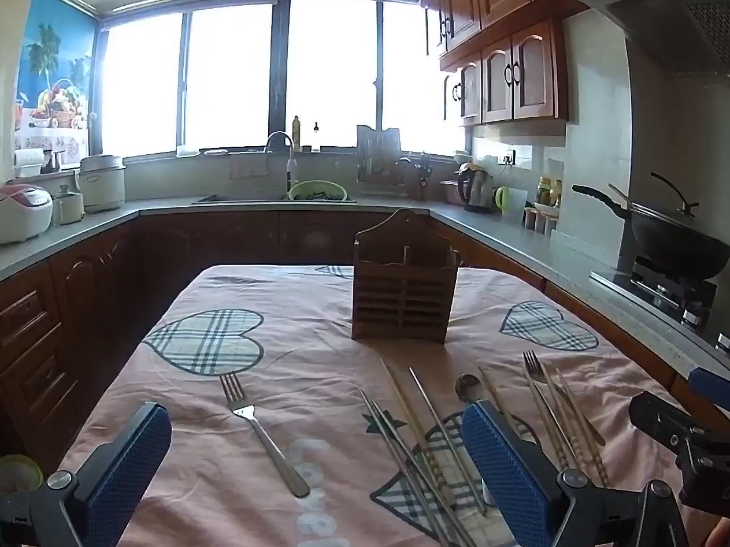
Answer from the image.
I need the width of the wooden slatted utensil holder. Report lengths in millimetres.
Roughly 143 millimeters
Compare the depth of the metal fork at column 235, row 395 and the white rice cooker at column 100, row 178. Which is farther?
The white rice cooker
What's the camera's distance to the wooden slatted utensil holder (millimetres)?
Roughly 471 millimeters
